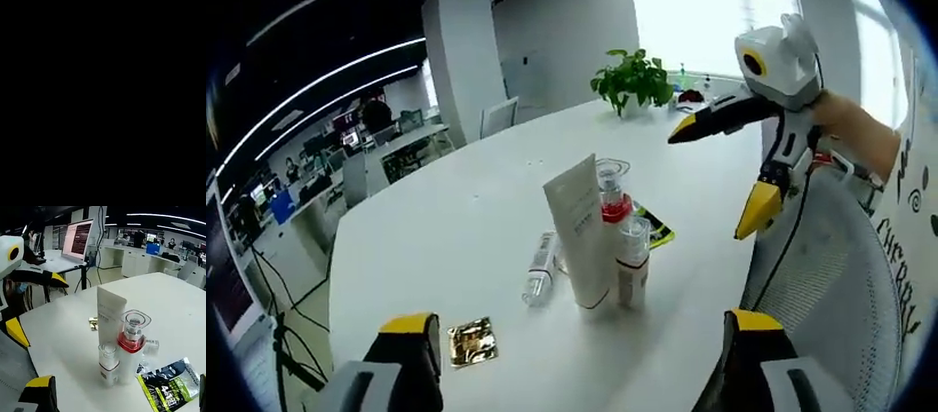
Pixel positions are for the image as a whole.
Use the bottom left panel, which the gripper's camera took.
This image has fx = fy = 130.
Along the camera's viewing axis, the small white bottle at column 108, row 364 is 183 mm out.
Of the red-collared bottle at column 131, row 345 and the surface at column 145, row 266, the shallower in depth is the red-collared bottle at column 131, row 345.
From the viewpoint of this photo, the surface at column 122, row 386 is 231 mm away.
The distance between the camera and the surface at column 156, row 280 comes out to 859 mm.
Between the surface at column 103, row 260 and the surface at column 79, row 305, the one more in the foreground is the surface at column 79, row 305.
The small white bottle at column 108, row 364 and the red-collared bottle at column 131, row 345 sit about 49 mm from each other.
